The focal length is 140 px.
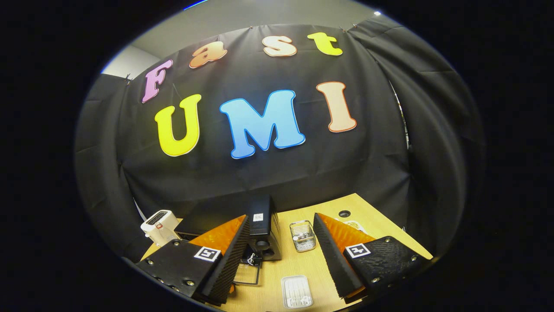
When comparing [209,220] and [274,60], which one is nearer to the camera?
[209,220]

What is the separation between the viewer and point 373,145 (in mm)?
590

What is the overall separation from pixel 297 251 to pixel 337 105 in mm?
698

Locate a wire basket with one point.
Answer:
(302,235)

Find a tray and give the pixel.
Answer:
(296, 290)

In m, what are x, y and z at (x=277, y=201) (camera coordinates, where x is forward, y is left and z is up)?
(0.639, 0.003, -0.233)

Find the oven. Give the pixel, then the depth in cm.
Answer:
(262, 225), 32.4 cm

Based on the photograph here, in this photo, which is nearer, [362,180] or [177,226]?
[177,226]

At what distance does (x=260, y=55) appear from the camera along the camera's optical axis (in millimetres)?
489

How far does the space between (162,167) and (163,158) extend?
0.06 m

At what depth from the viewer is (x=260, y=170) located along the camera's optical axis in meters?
0.60

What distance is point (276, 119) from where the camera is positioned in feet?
1.85

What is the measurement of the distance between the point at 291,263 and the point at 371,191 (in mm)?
602

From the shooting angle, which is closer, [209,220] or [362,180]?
[209,220]

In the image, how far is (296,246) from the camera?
38.5 cm

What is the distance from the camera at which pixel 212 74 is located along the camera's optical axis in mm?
493

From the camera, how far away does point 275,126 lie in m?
0.57

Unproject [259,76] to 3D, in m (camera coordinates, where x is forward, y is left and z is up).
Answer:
(0.516, 0.084, 0.421)

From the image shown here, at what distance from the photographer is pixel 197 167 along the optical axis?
1.904 feet

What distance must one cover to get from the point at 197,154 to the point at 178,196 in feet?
0.98
